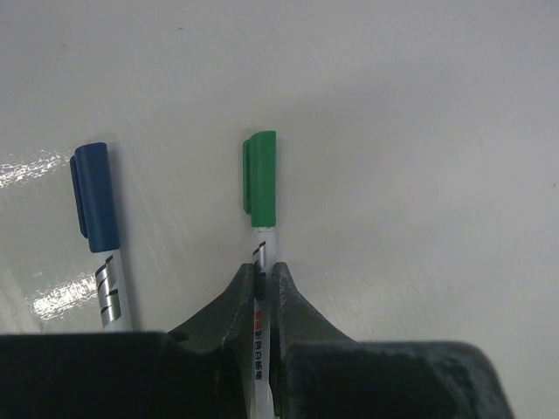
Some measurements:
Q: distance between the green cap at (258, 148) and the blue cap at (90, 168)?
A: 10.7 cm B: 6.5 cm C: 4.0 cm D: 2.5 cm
B
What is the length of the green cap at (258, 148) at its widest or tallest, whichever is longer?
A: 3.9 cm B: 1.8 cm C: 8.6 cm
A
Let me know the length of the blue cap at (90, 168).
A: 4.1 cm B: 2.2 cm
A
